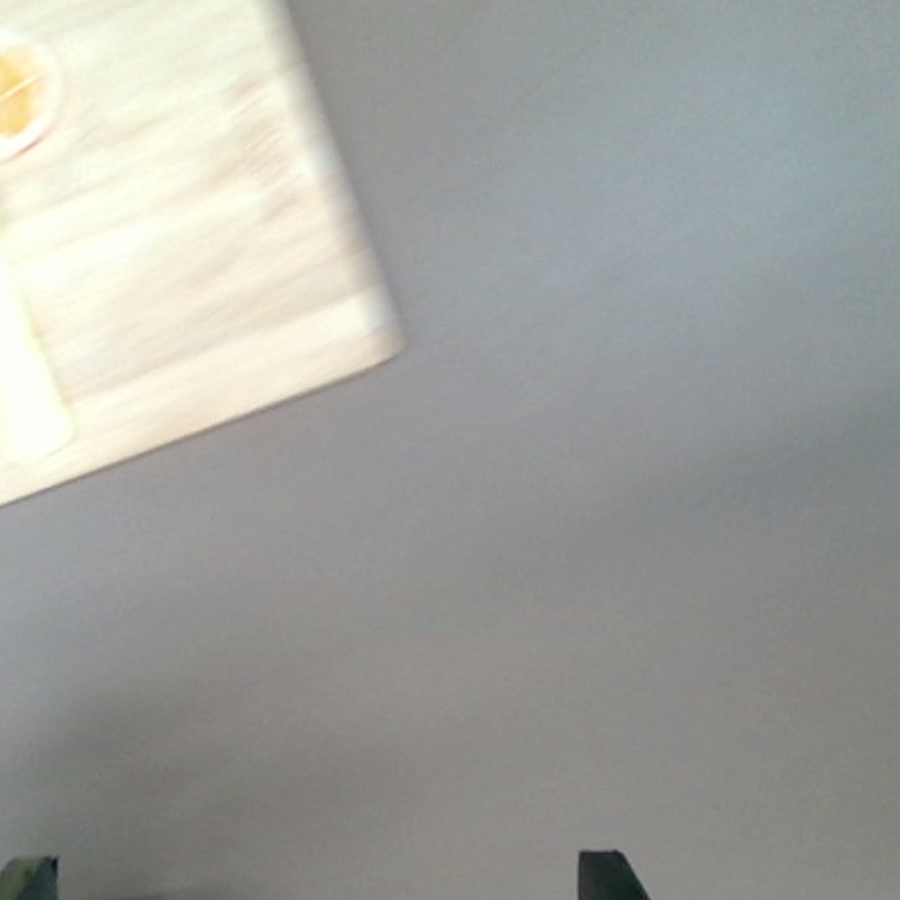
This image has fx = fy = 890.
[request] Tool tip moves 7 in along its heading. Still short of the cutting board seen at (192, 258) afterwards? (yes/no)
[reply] yes
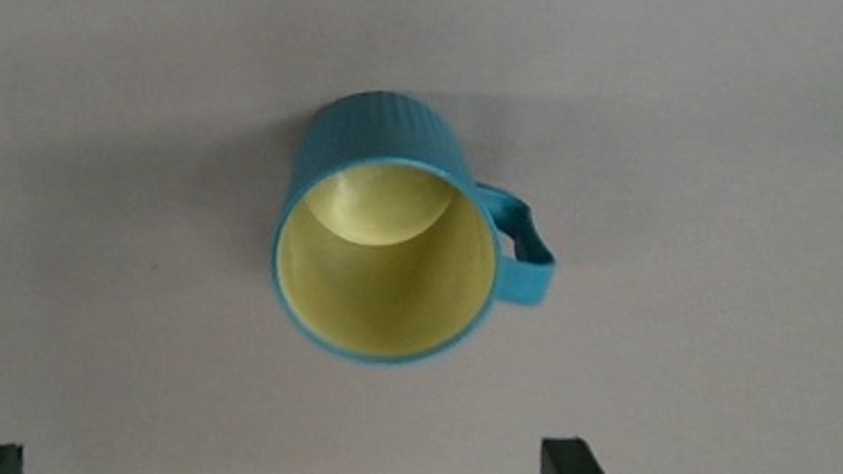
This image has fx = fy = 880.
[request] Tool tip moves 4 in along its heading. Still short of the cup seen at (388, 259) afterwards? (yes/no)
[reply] yes
